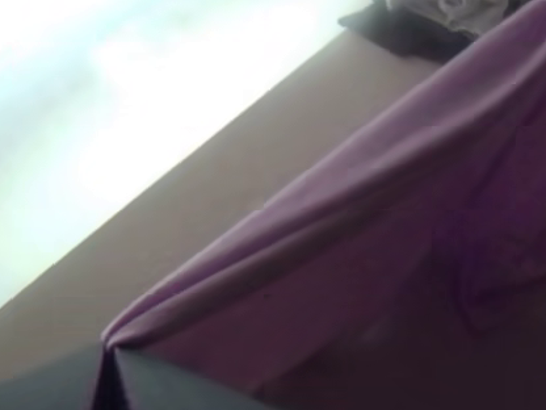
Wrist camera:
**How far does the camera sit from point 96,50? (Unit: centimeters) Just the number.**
60.0

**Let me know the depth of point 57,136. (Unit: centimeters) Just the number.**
61.3

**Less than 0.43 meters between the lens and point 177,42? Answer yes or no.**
No

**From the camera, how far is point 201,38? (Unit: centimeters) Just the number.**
72.7

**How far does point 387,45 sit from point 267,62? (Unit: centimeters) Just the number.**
22.2

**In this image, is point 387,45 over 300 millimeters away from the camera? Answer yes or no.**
Yes

